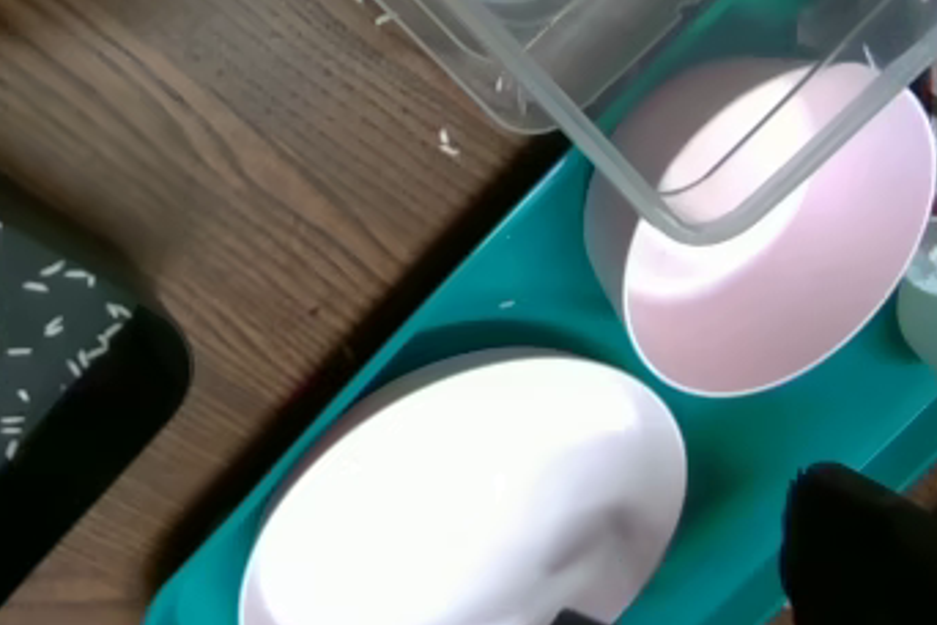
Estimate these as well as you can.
Query: Tapping the pink bowl at (738, 311) on its right edge sends it which way, toward the centre or away from the centre of the image?
Result: toward the centre
Query: A person stands in front of the camera, facing it. Which of their hands, right or left, is nearer to the pink bowl at (738, 311)?
Result: left
